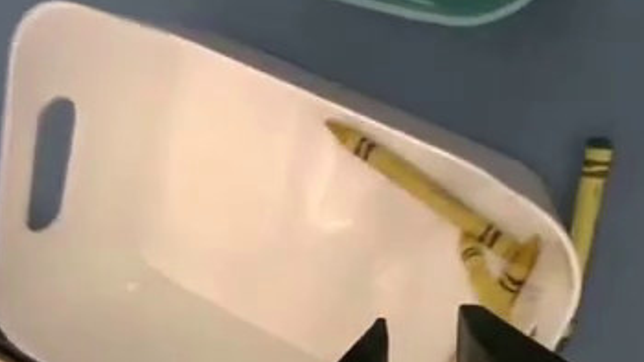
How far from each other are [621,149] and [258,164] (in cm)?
14.7

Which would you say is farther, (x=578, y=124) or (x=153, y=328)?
(x=153, y=328)

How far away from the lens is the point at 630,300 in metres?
0.225

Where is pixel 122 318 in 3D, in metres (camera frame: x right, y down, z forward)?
(-0.087, 0.061, 0.260)

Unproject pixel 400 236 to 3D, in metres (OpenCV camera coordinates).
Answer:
(0.033, 0.024, 0.251)

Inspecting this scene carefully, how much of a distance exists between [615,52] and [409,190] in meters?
0.090

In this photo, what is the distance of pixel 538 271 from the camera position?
0.722ft

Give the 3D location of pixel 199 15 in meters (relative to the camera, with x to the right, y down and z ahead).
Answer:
(-0.052, -0.071, 0.266)

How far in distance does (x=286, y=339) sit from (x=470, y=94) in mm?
140

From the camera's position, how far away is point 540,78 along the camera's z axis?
0.221 m

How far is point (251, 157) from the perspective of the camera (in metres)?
0.267

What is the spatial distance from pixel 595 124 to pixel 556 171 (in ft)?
0.073

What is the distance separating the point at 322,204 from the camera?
10.24 inches

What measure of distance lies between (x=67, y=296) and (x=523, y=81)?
20.1 cm

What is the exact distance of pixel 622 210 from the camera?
8.62 inches

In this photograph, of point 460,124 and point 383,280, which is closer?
point 460,124

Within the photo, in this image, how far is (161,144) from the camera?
27.2 centimetres

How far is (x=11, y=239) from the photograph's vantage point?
0.225 m

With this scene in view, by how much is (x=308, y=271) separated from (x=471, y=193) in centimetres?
8.2

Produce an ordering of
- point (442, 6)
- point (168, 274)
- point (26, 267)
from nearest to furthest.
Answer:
1. point (442, 6)
2. point (26, 267)
3. point (168, 274)

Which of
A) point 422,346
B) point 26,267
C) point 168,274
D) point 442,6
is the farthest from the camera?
point 168,274

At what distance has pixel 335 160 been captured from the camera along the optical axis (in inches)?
9.99

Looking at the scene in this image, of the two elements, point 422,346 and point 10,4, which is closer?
point 422,346
